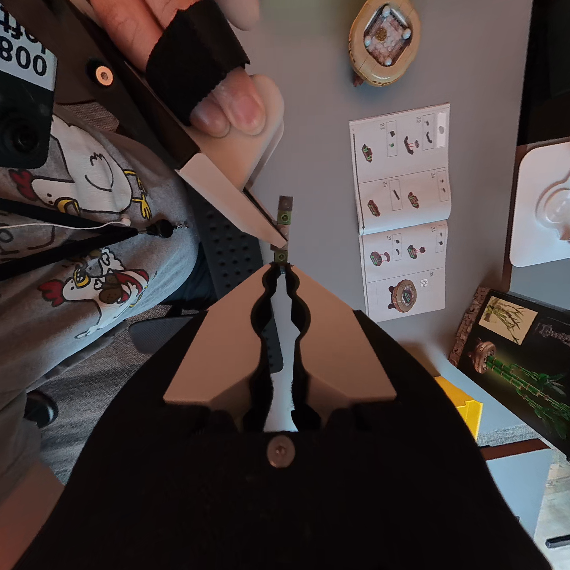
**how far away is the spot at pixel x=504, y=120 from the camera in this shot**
0.423 metres

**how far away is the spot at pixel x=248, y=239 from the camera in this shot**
0.433 metres

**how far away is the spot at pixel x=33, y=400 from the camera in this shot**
1.272 metres

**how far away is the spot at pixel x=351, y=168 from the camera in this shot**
0.429 metres

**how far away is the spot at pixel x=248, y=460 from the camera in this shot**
0.049 metres

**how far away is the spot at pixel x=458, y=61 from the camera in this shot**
0.392 metres

